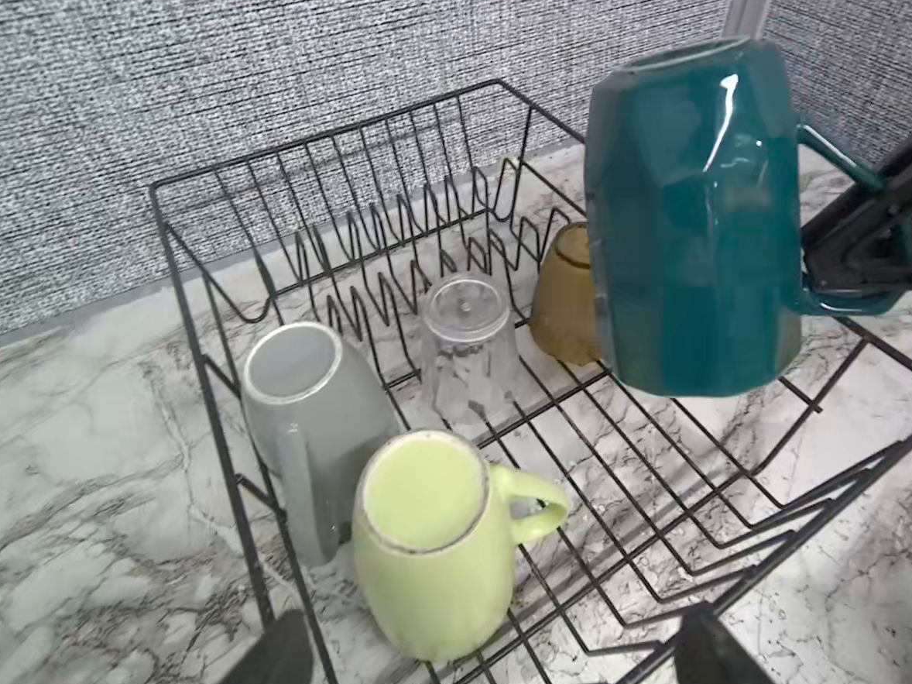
Scrolling through this picture from its upper end, which of the pale yellow-green mug at column 429, row 550 or the grey mug at column 319, row 413 do you come across first? -> the grey mug
Which side of the frame, right or left, would you cut away to lose the grey mug at column 319, row 413 while keeping the dark teal mug at column 690, row 219? -> left
In the camera image, is it false that the grey mug at column 319, row 413 isn't on the dark teal mug at column 690, row 219's right? -> no
With equal real widths, which would appear narrower in the image: the dark teal mug at column 690, row 219 or the grey mug at column 319, row 413? -> the grey mug
